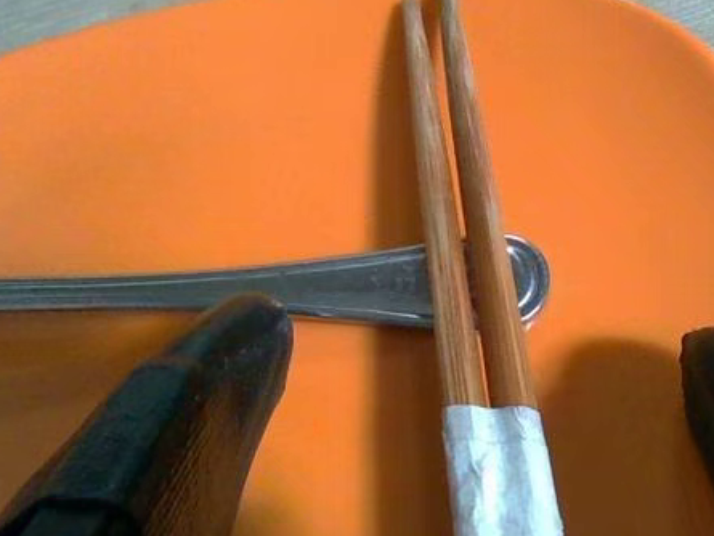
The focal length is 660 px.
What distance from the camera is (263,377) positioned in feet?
0.31

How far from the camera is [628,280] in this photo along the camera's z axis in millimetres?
112

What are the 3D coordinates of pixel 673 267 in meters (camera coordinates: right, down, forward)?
(0.056, 0.000, 0.110)

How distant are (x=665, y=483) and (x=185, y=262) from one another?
99 mm

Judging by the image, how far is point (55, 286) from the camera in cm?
13.1

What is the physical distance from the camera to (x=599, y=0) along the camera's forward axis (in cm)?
15.2

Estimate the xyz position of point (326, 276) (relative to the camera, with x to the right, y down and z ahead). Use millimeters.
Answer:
(-5, 2, 121)

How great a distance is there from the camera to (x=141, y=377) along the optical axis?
76 mm

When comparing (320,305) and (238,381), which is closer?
(238,381)

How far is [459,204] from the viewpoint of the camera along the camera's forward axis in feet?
0.37

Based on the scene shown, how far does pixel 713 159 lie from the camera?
0.12m

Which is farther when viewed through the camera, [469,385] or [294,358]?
[294,358]

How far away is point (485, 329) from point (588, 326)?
26 mm

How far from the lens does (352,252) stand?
0.429ft

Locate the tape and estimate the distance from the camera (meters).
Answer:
(504, 491), 0.078 meters

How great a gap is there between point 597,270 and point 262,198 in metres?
0.07

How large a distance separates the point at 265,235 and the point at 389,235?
0.03 m
